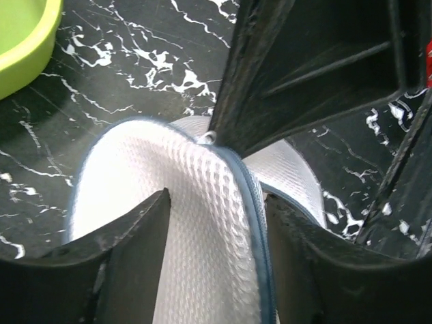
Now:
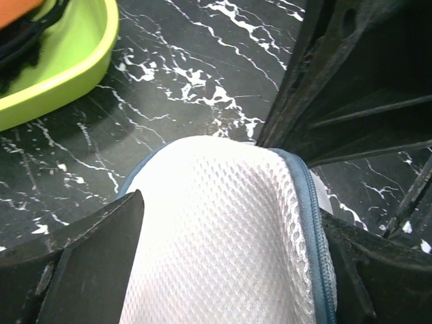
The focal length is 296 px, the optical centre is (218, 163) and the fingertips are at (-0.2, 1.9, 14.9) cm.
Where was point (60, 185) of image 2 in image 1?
[5, 199]
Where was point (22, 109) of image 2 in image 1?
out of view
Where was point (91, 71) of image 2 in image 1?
[32, 56]
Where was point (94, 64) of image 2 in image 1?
[36, 47]
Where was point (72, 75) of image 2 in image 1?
[8, 61]
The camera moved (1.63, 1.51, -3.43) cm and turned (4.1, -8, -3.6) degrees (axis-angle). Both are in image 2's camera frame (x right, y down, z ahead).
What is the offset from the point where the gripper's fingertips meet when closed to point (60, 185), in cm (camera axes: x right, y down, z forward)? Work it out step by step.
Same point in image 1: (5, 199)
Lens distortion: small
With the camera's turn undone = (5, 199) rotated by (-4.1, 8, 3.6) degrees = (58, 206)
Disparity in y = 206 - 185 = 21 px
Pixels from centre = 206 - 163 = 43 px
Depth = (focal length * move down - pixels from centre * move ahead) / disparity = (296 * 1.51 - 43 * (-3.43)) / 21 = (446.96 - (-147.49)) / 21 = 594.45 / 21 = 28.3 cm
Right of the camera = (x - centre x) * depth / focal length = (60 - 218) * 28.3 / 296 = -15.1 cm
Down from the camera = (y - centre y) * depth / focal length = (185 - 163) * 28.3 / 296 = 2.1 cm
From the fingertips = (right, down, depth) - fingertips = (-15.1, 2.1, 28.3) - (-0.2, 1.9, 14.9) = (-14.9, 0.2, 13.4) cm
Would the fingertips close on that exact spot? no
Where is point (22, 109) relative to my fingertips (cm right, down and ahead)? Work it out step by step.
Same point in image 1: out of view, so can't triangulate
Depth by eye ≈ 24.3 cm
Right of the camera ≈ -16.3 cm
Down from the camera ≈ -4.5 cm
From the fingertips = (right, down, depth) - fingertips = (-16.3, -4.5, 24.3) - (-0.2, 1.9, 14.9) = (-16.1, -6.4, 9.4) cm
Would the fingertips close on that exact spot? no
